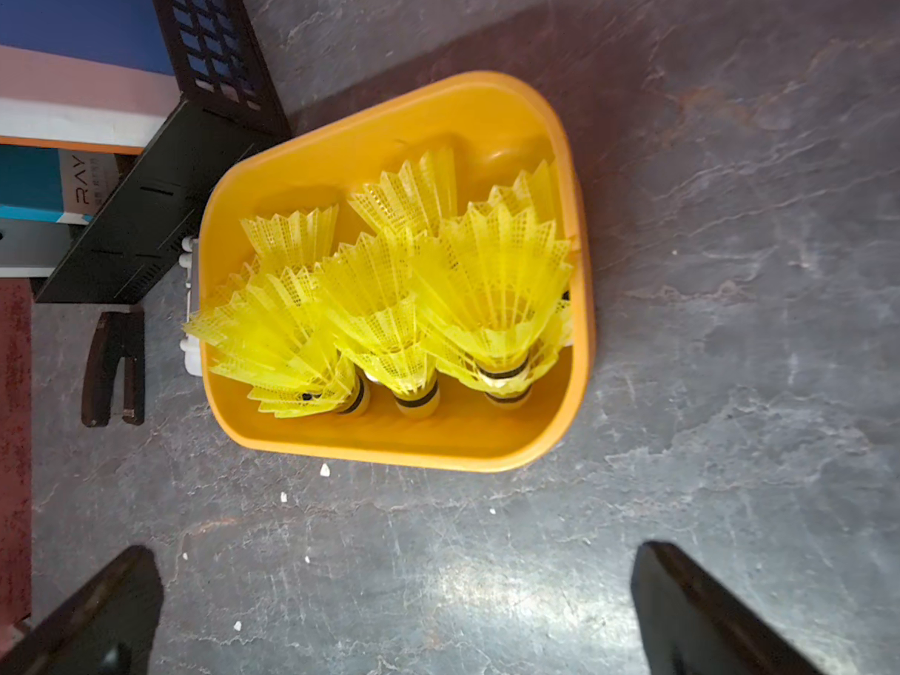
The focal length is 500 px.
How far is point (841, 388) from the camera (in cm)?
19.8
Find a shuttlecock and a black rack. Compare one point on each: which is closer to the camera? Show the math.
Shuttlecock: pixel (366, 294), depth: about 24.3 cm
Black rack: pixel (228, 121), depth: about 33.5 cm
Compare the depths: 24.3 < 33.5
Closer: shuttlecock
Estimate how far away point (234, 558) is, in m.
0.405
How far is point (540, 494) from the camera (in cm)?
26.5
